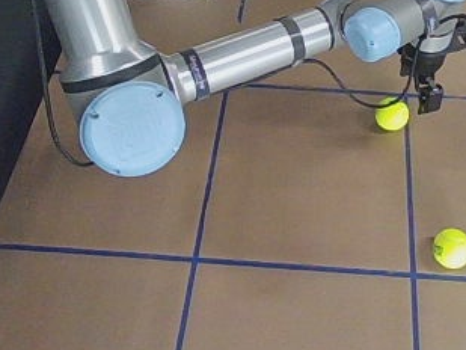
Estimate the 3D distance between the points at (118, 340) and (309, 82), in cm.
63.9
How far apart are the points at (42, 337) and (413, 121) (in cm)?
80.5
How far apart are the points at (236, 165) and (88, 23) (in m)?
0.574
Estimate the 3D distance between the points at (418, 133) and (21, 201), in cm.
80.9
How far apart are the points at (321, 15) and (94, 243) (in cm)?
59.8
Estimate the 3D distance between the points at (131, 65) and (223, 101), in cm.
59.9
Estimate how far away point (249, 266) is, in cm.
101.4
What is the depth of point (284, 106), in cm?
121.8
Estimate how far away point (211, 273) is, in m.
1.006
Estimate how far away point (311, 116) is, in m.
1.203
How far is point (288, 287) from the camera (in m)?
0.993
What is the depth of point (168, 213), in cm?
107.0
